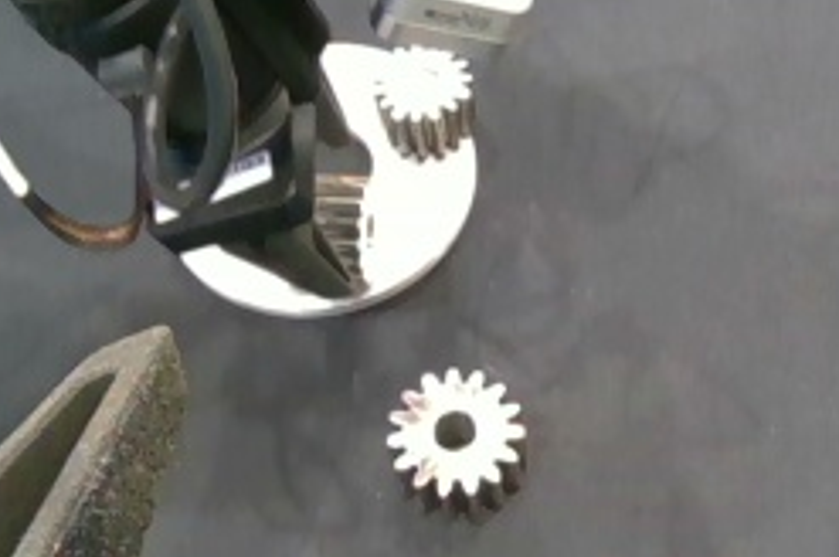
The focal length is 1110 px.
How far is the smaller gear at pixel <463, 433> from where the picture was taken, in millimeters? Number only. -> 429
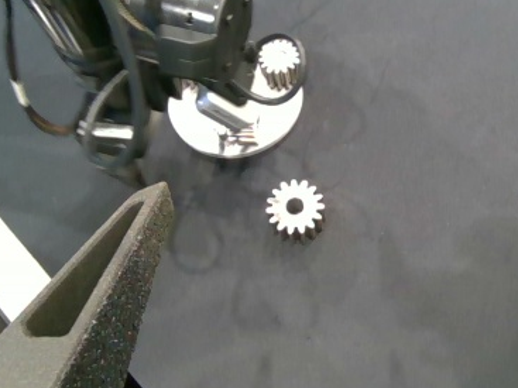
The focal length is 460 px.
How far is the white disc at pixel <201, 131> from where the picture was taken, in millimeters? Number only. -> 451
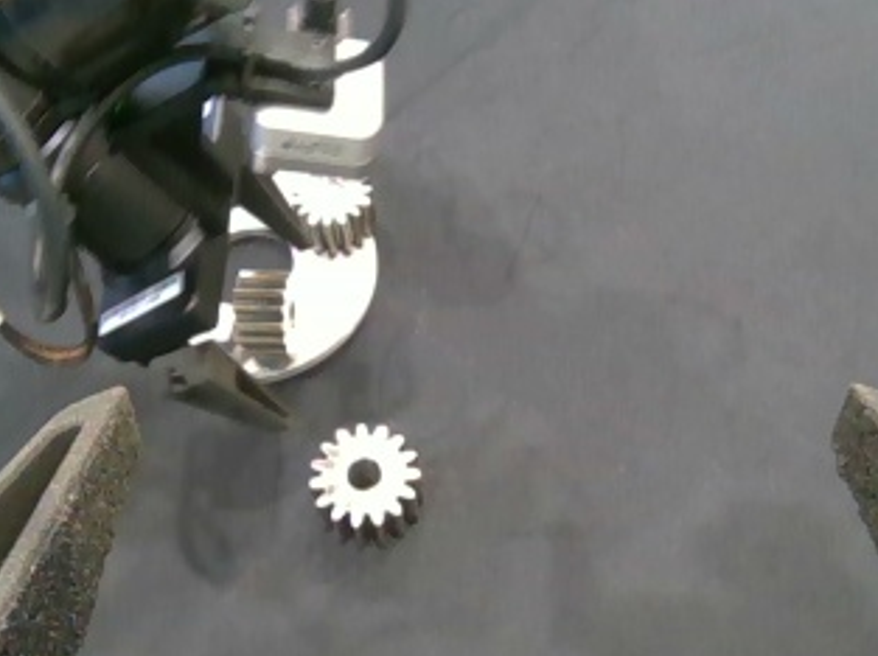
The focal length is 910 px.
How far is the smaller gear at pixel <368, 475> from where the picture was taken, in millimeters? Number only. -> 436
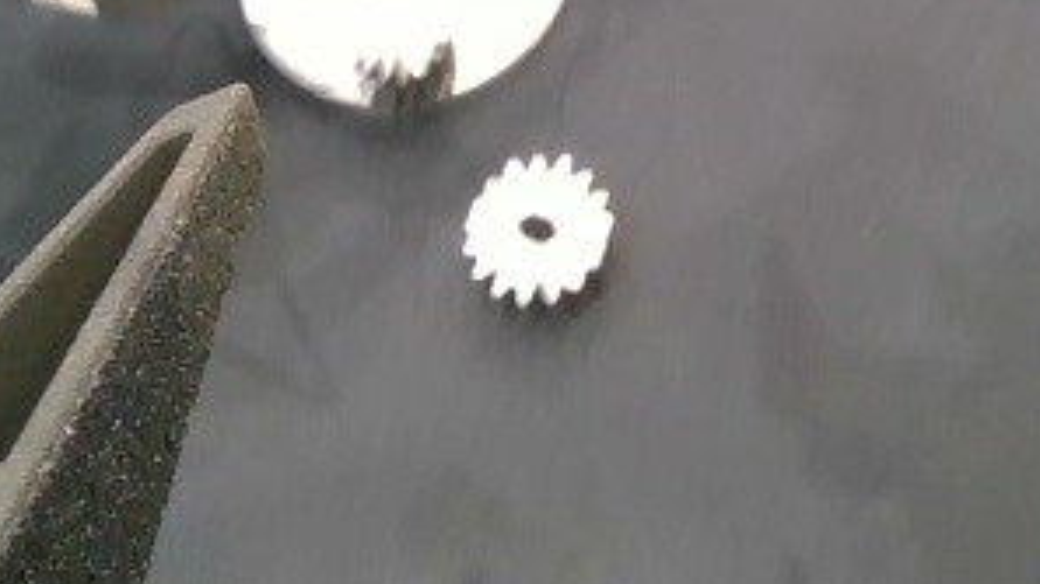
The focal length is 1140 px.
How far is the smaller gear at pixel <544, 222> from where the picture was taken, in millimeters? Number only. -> 420
